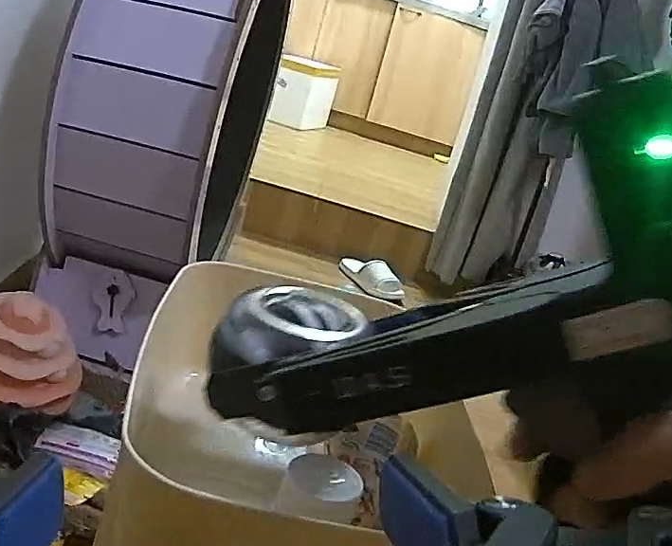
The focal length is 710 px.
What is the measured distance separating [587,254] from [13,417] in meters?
1.769

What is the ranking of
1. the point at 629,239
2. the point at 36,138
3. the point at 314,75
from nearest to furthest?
the point at 629,239, the point at 36,138, the point at 314,75

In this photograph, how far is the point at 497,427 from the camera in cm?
45.2

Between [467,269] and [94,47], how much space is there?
4.553ft

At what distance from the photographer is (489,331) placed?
0.684 feet

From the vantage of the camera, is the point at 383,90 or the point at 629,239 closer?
the point at 629,239

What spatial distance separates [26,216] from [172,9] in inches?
23.17

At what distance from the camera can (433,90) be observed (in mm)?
3464

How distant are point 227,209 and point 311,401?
1533 mm

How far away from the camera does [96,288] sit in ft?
4.063

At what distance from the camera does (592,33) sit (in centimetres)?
170.3

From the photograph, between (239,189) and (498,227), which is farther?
(498,227)

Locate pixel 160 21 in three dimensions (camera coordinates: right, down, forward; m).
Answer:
(-0.263, -0.395, 1.031)

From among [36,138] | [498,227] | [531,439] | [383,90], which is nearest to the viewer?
[531,439]

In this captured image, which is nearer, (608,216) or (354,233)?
(608,216)

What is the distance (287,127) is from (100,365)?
211.5cm

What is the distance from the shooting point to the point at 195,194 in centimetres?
107.6

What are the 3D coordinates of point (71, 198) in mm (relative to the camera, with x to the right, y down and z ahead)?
(-438, -127, 1120)

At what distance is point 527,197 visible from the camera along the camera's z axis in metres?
1.993

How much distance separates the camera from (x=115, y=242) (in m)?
1.169

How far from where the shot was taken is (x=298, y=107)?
320.2 centimetres

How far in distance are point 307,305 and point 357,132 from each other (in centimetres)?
337.6

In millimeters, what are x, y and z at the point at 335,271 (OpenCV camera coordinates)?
(-3, -4, 2119)
